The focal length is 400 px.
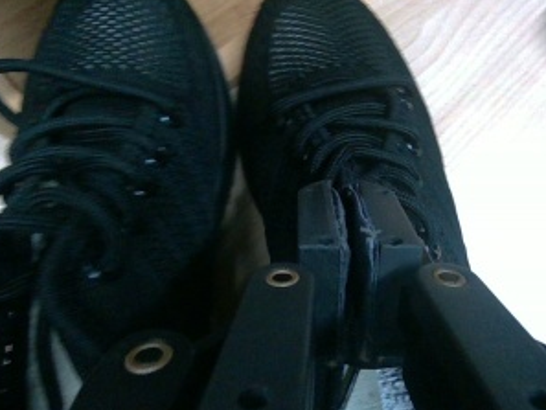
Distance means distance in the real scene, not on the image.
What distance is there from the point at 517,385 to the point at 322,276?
41 mm

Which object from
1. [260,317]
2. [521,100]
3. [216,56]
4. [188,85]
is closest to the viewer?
[260,317]

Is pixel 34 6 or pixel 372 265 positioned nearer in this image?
pixel 372 265

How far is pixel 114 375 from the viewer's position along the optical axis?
57 mm

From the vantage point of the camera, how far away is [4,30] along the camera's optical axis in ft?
0.822

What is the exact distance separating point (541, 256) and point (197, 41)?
21.6 cm

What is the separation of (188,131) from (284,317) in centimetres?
13.0

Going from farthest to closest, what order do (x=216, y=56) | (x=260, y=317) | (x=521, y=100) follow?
(x=521, y=100) > (x=216, y=56) > (x=260, y=317)

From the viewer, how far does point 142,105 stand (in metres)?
0.171

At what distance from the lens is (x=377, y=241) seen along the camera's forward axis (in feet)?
0.270

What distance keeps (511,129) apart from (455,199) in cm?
5.9

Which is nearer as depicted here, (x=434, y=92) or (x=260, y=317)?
(x=260, y=317)

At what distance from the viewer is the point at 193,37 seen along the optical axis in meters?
0.198

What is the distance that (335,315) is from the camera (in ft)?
0.274

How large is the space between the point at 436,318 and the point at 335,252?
0.081 ft

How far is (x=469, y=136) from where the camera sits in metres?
0.229

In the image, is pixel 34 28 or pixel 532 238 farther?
pixel 34 28

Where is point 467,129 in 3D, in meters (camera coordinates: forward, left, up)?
(0.230, -0.117, 0.045)

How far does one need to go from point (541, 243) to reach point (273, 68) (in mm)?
175

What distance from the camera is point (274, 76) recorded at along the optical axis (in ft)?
0.635

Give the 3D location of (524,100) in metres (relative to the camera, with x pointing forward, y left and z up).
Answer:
(0.233, -0.156, 0.065)

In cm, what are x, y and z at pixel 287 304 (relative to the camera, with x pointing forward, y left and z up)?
(6.8, -0.3, -1.7)

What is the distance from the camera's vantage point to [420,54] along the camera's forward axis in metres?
0.243
